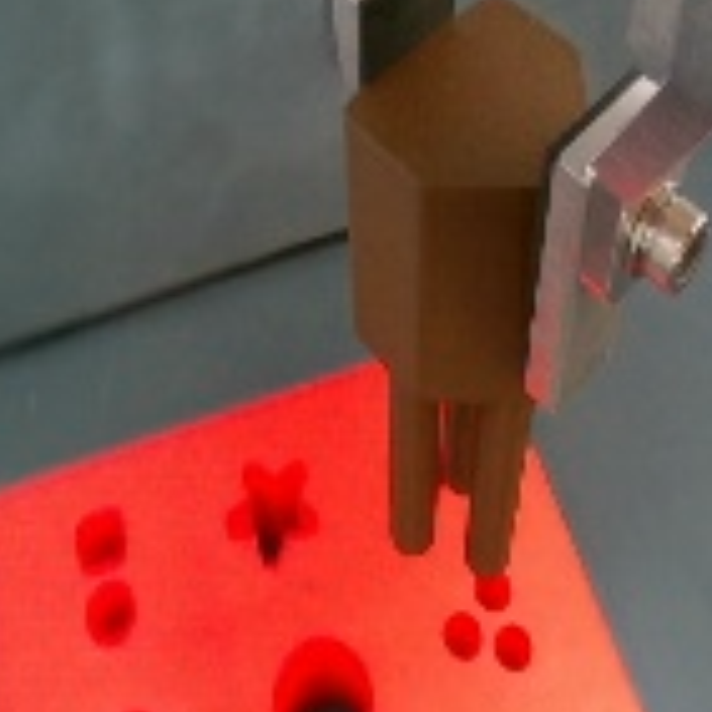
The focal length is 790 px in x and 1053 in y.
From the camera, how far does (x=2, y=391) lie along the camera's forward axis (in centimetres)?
41.9

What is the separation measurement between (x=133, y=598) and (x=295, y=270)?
186mm

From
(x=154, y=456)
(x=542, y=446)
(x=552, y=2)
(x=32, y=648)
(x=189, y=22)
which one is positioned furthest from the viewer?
(x=552, y=2)

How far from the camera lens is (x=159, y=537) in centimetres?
32.2

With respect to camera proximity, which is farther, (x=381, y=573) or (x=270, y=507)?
(x=270, y=507)

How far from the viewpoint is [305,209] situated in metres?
0.45

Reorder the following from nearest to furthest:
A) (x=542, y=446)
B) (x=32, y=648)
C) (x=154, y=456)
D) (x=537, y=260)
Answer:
(x=537, y=260), (x=32, y=648), (x=154, y=456), (x=542, y=446)

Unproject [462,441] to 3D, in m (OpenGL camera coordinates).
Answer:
(0.026, -0.016, -0.190)

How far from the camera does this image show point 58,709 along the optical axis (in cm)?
29.0

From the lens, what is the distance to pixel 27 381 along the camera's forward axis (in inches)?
16.61

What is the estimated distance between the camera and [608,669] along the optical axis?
29.1 centimetres

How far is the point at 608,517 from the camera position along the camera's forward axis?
0.38 m

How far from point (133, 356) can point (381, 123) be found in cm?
32.4

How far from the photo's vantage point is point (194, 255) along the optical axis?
0.44 metres

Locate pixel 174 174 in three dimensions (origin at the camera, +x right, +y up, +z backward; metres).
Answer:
(-0.095, 0.071, -0.434)

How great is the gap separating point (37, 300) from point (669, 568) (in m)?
0.34

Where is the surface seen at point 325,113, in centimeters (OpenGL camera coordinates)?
(-1.6, 10.0, -44.9)

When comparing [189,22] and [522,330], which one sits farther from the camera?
[189,22]

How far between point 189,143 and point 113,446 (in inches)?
4.98

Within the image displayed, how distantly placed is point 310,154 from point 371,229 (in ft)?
1.05

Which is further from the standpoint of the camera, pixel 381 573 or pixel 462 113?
pixel 381 573

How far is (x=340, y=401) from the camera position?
13.80 inches

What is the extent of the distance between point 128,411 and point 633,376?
26.5cm
